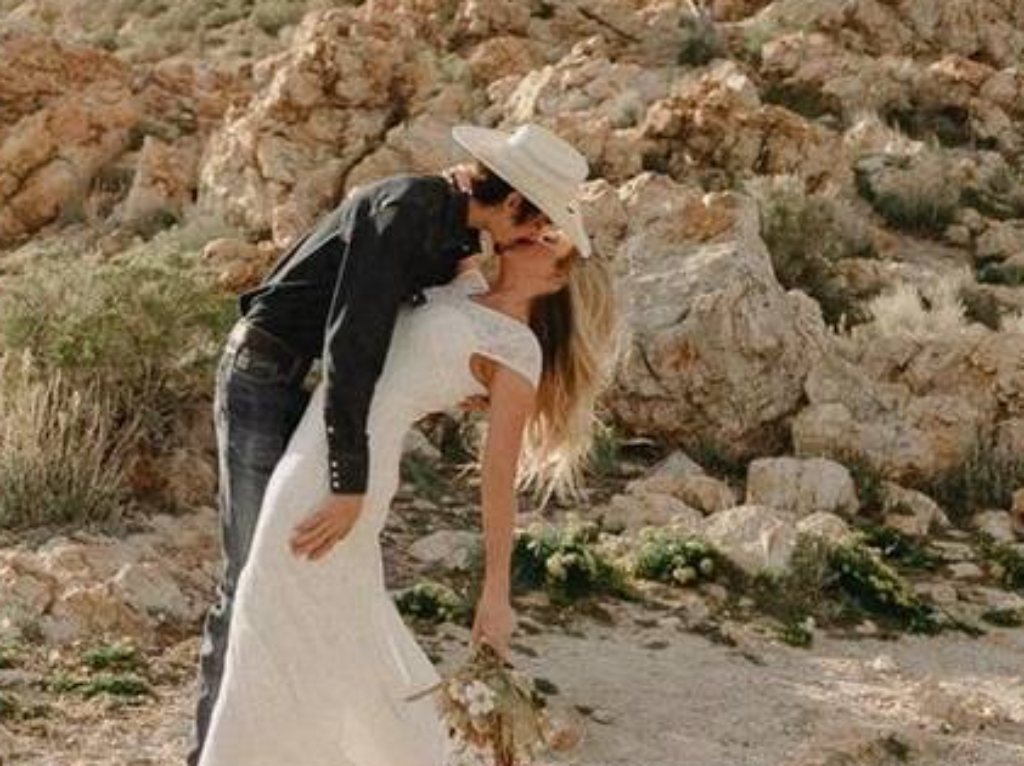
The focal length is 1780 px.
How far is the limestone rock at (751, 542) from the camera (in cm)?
751.2
